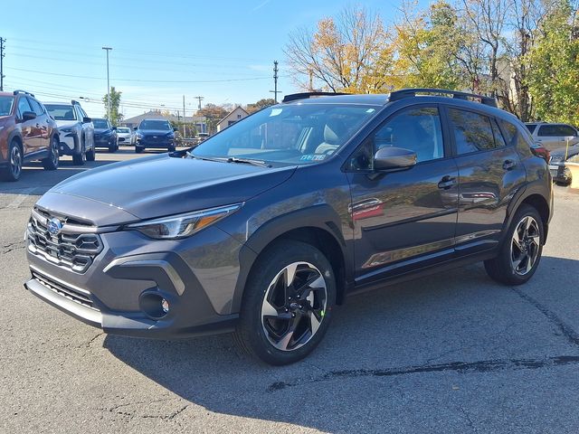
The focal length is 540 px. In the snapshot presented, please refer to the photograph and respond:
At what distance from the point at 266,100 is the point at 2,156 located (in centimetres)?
6860

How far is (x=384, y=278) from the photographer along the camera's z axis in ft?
13.2

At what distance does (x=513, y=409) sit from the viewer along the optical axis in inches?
120

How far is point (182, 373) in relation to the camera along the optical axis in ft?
11.0

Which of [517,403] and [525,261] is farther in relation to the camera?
[525,261]

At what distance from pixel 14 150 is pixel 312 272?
9.63 m

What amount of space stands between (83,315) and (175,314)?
0.57m

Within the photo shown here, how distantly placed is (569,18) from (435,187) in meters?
25.8

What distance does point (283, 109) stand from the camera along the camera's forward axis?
4754mm

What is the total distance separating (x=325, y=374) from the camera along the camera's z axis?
3.39 m

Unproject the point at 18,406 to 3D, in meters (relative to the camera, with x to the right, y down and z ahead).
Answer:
(-1.46, 1.02, 2.93)

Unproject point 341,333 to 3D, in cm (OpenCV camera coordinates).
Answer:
(39, 87, 405)

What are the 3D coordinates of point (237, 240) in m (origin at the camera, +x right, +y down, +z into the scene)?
(-0.29, 0.13, 3.07)

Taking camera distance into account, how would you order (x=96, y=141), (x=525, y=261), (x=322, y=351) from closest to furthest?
(x=322, y=351), (x=525, y=261), (x=96, y=141)

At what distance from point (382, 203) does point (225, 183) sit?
1211 mm

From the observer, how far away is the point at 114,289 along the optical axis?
296cm

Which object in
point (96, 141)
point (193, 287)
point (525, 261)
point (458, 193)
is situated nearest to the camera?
point (193, 287)

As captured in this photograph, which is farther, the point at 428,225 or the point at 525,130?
the point at 525,130

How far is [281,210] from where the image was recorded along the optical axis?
328 cm

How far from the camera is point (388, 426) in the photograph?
9.32 ft

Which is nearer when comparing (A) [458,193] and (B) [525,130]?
(A) [458,193]

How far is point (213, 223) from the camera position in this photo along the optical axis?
302cm

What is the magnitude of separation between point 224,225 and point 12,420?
4.85ft
